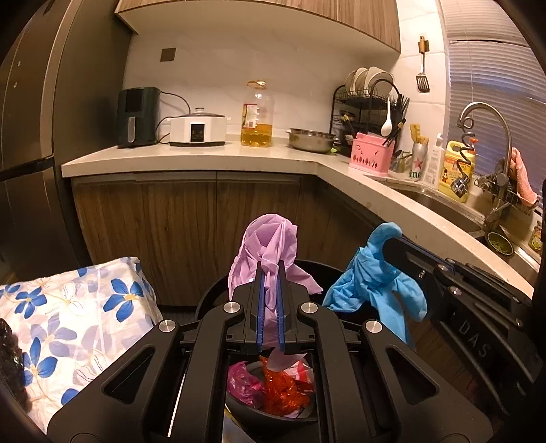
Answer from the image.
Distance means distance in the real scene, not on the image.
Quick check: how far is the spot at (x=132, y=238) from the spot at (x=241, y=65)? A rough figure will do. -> Taking depth into account, the spot at (x=132, y=238) and the spot at (x=241, y=65) are 1.05 m apart.
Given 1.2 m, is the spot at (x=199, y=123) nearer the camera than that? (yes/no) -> Yes.
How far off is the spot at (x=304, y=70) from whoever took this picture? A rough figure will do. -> The estimated depth of the spot at (x=304, y=70) from the camera is 1.02 m.
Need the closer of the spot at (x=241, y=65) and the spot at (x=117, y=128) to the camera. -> In the comparison between the spot at (x=241, y=65) and the spot at (x=117, y=128), the closer to the camera is the spot at (x=117, y=128).
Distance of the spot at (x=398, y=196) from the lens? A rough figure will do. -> From the lens, the spot at (x=398, y=196) is about 0.40 m away.
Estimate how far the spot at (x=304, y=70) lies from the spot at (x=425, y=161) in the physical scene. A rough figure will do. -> Between the spot at (x=425, y=161) and the spot at (x=304, y=70), the distance is 0.86 m.
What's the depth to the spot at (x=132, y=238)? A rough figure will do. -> From the viewpoint of this photo, the spot at (x=132, y=238) is 0.67 m away.
